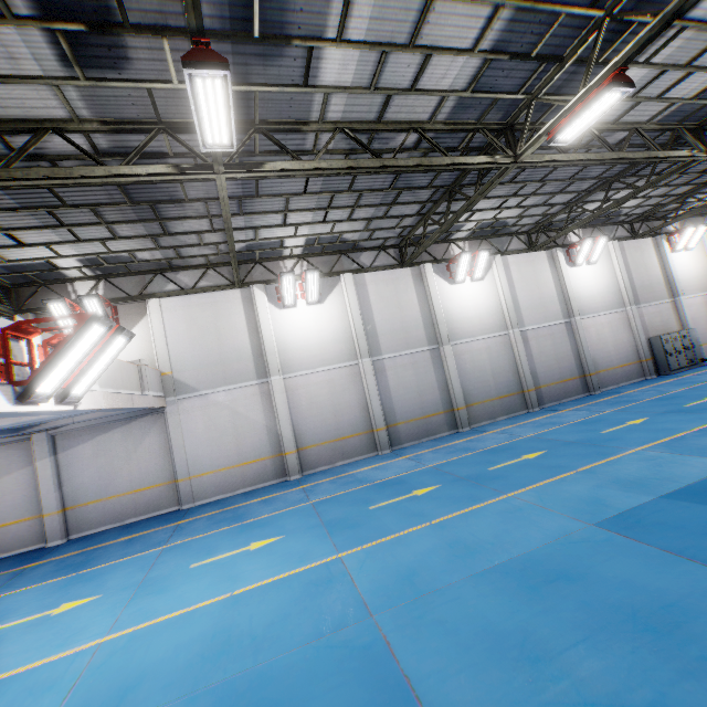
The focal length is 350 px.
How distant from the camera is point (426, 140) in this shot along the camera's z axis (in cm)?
884

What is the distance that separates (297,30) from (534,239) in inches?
665

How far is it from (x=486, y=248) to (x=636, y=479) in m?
13.5

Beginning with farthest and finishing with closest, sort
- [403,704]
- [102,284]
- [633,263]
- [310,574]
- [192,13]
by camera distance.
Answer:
1. [633,263]
2. [102,284]
3. [310,574]
4. [192,13]
5. [403,704]

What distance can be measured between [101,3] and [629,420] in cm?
1639

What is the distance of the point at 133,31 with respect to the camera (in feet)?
17.6

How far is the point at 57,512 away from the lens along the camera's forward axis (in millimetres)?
11977

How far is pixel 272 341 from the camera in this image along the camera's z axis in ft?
47.2

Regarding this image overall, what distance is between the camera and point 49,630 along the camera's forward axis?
639 cm

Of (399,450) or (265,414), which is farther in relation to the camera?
(399,450)

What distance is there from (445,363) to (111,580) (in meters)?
13.7

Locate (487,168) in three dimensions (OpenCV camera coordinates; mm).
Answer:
(4393, -6056, 11570)

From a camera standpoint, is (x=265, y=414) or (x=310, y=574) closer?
(x=310, y=574)

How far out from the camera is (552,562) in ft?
17.1

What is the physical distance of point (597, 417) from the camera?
44.1 feet

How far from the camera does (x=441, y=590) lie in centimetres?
512

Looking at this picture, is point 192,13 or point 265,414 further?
point 265,414

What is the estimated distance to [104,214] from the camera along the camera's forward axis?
9.79 metres

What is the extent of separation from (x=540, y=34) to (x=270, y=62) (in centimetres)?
540

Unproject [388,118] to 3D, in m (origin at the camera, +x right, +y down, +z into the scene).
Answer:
(0.83, -5.62, 8.46)

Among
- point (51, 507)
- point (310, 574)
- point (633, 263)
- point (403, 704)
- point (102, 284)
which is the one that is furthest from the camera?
point (633, 263)

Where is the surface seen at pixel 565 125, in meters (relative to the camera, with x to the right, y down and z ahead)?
(4.66, -5.02, 7.78)

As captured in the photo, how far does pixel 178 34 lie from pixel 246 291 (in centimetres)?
955
